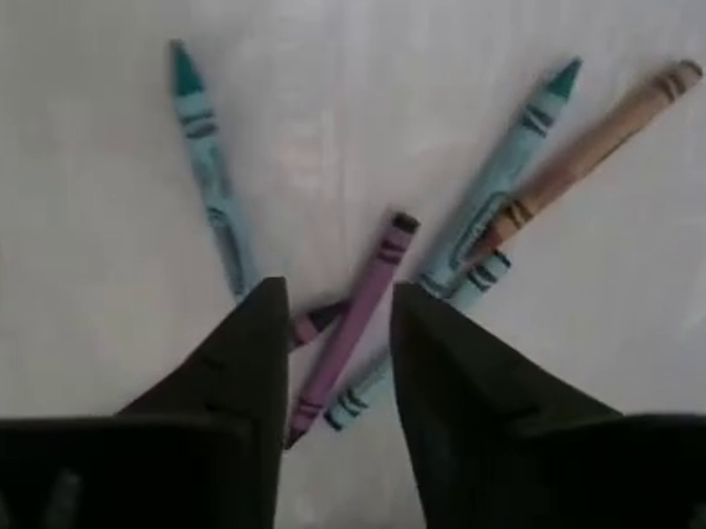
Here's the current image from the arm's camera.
[INFO] the purple crayon at <355, 321> horizontal side vs hand: right
[INFO] the purple crayon at <355, 321> forward separation from the fingertips along the approach axis (m): 0.069
